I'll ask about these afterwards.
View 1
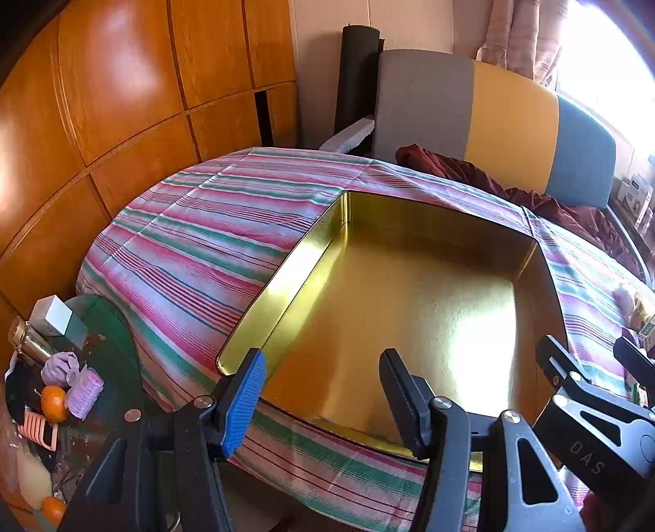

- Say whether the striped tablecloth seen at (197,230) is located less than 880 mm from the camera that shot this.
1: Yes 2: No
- 1
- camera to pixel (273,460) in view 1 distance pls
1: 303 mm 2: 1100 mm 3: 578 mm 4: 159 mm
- 4
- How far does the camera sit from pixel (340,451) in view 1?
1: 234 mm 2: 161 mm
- 2
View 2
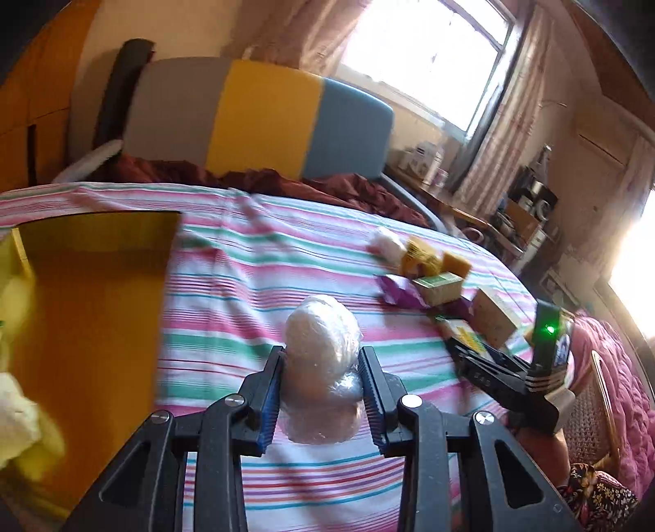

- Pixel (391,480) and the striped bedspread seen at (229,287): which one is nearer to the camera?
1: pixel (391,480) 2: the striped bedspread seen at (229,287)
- 1
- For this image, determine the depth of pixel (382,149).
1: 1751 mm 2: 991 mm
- 2
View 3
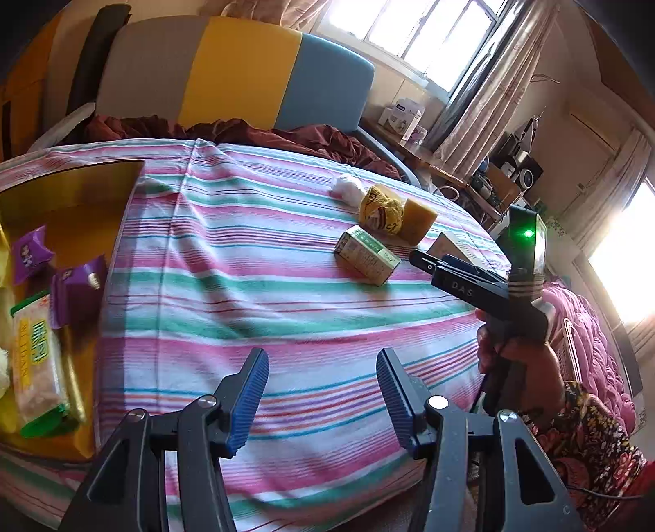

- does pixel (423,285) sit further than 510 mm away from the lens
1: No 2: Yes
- 1
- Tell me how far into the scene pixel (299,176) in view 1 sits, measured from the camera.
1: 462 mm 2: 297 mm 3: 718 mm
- 1
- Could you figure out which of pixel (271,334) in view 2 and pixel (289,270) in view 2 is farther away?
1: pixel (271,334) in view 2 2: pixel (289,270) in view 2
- 2
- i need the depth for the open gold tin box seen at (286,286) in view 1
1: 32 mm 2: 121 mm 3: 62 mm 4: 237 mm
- 4
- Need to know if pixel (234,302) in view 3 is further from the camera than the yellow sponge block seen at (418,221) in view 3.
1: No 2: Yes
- 1
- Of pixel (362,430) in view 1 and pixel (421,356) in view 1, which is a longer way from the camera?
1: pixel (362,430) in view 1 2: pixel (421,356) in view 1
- 2
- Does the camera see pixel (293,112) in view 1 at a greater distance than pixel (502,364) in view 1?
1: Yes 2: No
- 1
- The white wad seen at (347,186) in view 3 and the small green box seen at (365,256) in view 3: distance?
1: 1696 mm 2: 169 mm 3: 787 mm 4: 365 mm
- 2
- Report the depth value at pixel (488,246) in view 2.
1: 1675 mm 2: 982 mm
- 1
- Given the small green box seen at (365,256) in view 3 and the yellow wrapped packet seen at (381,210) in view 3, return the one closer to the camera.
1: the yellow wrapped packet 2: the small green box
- 2
